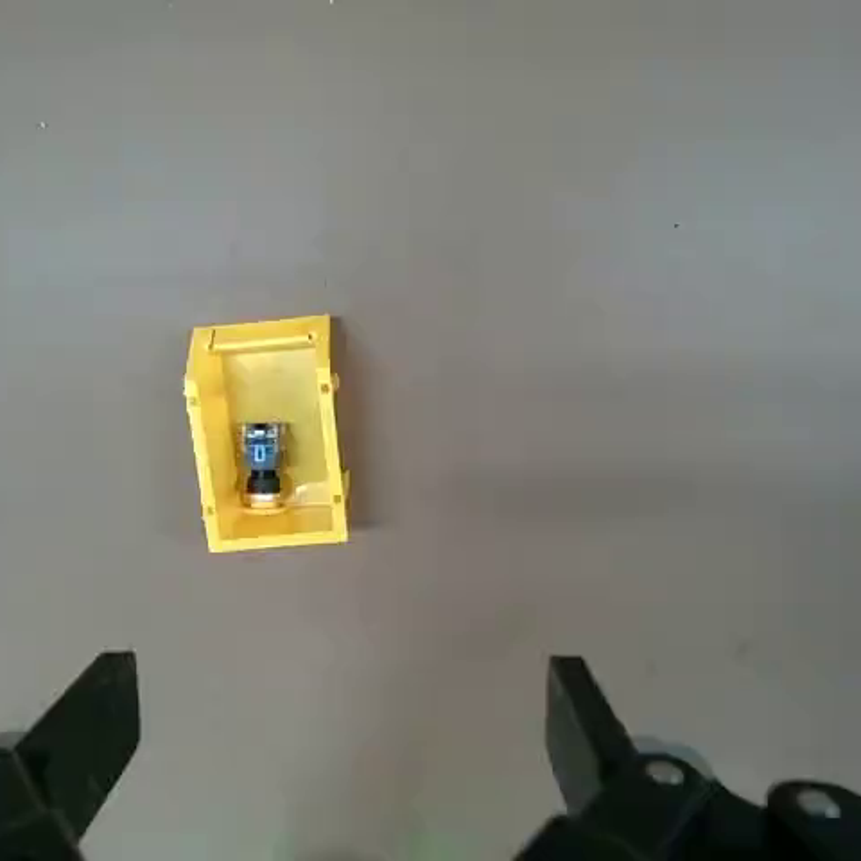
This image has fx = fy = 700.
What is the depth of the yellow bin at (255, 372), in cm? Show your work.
Actual size ≈ 18.4 cm
Edges: (254, 323), (278, 546)
Apparent size = √((278 - 254)² + (546 - 323)²) = 224 px
Depth = focal length · actual size / apparent size = 700 · 18.4 / 224 = 57.5 cm
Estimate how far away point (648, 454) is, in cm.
61.9
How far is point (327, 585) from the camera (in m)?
0.65
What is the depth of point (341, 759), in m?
0.68
